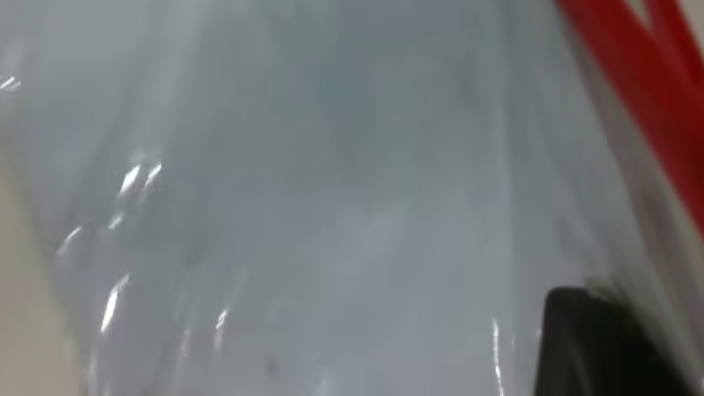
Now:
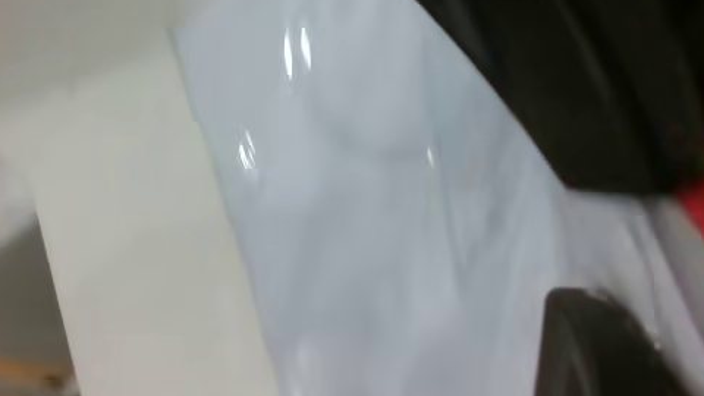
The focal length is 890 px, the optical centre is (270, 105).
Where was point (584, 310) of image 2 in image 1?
on the gripper
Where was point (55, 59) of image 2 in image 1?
out of view
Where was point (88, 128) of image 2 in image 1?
out of view
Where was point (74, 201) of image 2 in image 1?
out of view
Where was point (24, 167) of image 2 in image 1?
out of view
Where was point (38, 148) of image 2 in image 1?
out of view
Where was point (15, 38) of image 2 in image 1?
out of view
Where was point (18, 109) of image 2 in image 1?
out of view
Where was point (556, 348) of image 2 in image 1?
on the gripper
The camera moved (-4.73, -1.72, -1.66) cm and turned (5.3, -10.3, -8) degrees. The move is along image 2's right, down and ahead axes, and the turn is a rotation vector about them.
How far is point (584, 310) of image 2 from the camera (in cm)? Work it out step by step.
Match in image 1: it moves with the camera, so can't triangulate
Estimated depth ≈ 11.6 cm
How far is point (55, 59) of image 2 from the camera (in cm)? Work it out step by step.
Match in image 1: out of view, so can't triangulate
Estimated depth ≈ 43.3 cm
